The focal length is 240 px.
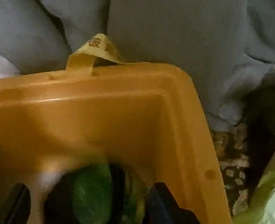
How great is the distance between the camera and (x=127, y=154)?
25.0 cm

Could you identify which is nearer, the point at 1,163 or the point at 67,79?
the point at 67,79

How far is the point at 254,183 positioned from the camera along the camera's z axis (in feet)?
0.902

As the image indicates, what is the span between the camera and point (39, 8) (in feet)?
0.600

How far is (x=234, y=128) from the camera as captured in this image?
30.6cm

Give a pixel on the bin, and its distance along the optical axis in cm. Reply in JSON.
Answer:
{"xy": [180, 105], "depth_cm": 17.1}

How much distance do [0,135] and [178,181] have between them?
171mm

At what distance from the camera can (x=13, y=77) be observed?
0.608ft

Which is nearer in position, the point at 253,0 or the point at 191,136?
the point at 191,136

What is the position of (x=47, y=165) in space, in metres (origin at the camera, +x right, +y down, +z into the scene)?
(-0.100, 0.060, 0.254)

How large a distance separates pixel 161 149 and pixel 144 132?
2.6cm

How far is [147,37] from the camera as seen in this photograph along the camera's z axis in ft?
0.577

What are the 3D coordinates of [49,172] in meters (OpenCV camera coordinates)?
(-0.099, 0.069, 0.258)

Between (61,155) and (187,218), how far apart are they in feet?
0.605

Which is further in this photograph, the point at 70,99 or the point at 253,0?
the point at 253,0

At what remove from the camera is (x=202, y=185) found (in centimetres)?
12.9

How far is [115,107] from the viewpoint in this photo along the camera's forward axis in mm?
199

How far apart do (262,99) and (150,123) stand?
0.570 ft
